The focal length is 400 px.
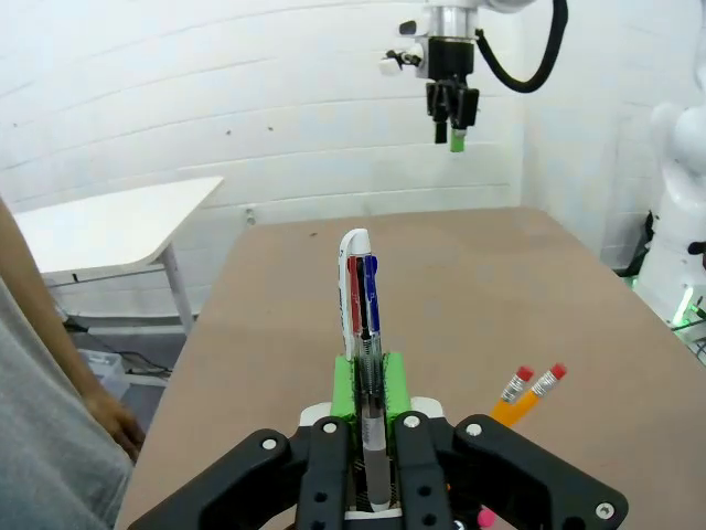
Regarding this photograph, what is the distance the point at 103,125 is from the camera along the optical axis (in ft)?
4.809

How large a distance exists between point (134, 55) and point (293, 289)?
1482mm

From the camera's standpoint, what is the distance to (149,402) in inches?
62.41

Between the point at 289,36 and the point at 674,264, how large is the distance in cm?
145.5

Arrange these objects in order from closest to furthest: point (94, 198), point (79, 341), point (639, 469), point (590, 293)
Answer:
point (639, 469)
point (590, 293)
point (94, 198)
point (79, 341)

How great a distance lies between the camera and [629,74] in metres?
1.375

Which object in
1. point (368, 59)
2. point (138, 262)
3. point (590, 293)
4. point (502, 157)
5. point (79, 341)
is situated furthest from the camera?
point (79, 341)

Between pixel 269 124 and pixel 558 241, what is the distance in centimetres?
126.3

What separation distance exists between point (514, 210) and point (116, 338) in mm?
2083

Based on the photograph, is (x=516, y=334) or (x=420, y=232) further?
(x=420, y=232)

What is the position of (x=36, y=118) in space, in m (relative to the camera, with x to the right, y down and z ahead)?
(-1.529, -0.734, 1.403)

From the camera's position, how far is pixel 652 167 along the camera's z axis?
5.207 feet

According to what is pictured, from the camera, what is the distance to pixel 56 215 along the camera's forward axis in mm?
1025

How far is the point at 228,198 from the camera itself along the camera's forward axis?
1676mm

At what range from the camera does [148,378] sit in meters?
1.682

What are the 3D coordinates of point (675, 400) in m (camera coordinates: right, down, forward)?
(0.324, 0.130, 0.290)

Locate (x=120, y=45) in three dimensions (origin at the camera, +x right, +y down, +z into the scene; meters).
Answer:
(-0.979, -0.948, 1.303)

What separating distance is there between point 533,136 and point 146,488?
5.719 feet

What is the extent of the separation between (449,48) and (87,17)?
1675 millimetres

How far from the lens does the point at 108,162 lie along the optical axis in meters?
1.552

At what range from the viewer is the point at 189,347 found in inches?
17.19

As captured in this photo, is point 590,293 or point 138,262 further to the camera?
point 138,262

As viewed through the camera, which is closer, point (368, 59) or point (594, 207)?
point (368, 59)
